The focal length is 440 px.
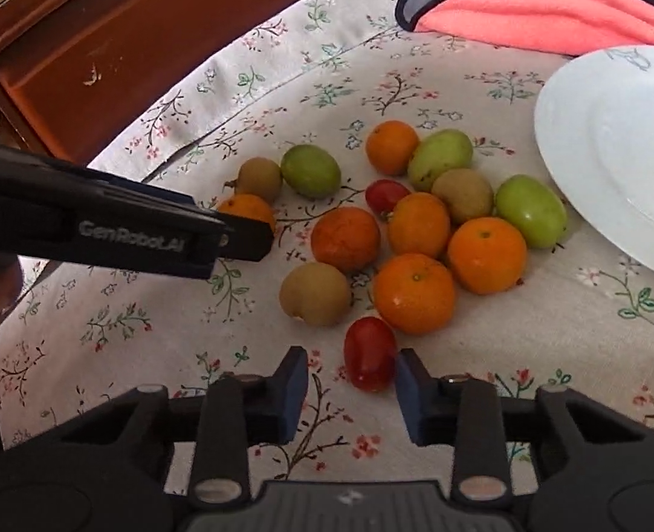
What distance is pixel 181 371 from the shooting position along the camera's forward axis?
0.207 metres

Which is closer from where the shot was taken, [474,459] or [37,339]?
[474,459]

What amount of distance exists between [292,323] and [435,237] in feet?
0.245

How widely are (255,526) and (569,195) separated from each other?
0.623ft

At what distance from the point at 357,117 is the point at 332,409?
0.185 metres

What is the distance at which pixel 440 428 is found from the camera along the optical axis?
9.3 centimetres

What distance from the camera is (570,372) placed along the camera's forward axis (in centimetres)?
15.1

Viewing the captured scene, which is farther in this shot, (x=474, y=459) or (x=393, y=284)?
(x=393, y=284)

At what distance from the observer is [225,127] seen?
0.330 metres

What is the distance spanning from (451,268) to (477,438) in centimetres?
12.5

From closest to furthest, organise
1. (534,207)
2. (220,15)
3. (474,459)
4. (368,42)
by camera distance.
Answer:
(474,459) → (534,207) → (220,15) → (368,42)

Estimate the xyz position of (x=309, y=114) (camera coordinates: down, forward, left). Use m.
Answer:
(-0.104, 0.297, 0.012)

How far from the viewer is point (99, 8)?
0.268m

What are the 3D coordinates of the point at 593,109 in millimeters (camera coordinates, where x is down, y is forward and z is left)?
(-90, 218, -155)

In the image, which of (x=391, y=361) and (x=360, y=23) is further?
(x=360, y=23)

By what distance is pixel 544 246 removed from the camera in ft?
0.579

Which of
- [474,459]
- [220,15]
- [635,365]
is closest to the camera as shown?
[474,459]

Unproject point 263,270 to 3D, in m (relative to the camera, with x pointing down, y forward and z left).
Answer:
(0.002, 0.229, 0.032)

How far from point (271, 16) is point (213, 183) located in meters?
0.185

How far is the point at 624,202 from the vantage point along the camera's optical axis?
0.583 ft

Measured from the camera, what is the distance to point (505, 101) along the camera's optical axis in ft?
0.840

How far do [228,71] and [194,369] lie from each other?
9.63 inches

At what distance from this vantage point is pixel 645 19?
9.14 inches
